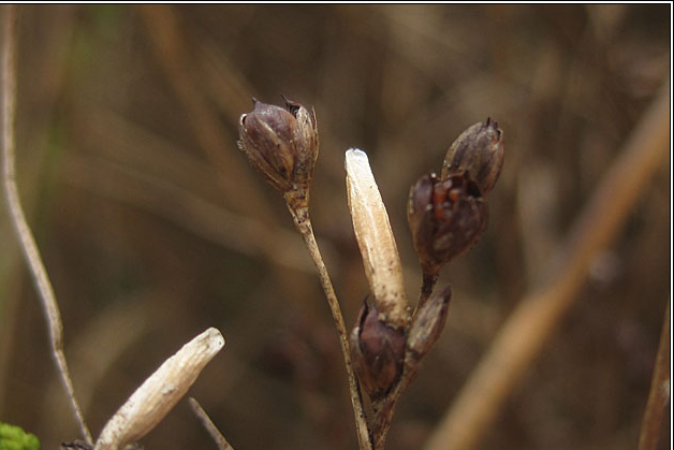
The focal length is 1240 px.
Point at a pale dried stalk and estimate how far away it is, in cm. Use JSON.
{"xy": [18, 211], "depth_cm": 4.3}
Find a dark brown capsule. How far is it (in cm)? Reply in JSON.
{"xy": [444, 219], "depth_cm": 3.6}
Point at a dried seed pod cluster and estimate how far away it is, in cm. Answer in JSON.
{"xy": [436, 247], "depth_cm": 3.6}
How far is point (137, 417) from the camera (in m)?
0.036
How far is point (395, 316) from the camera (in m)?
0.036
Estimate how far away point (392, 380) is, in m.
0.036
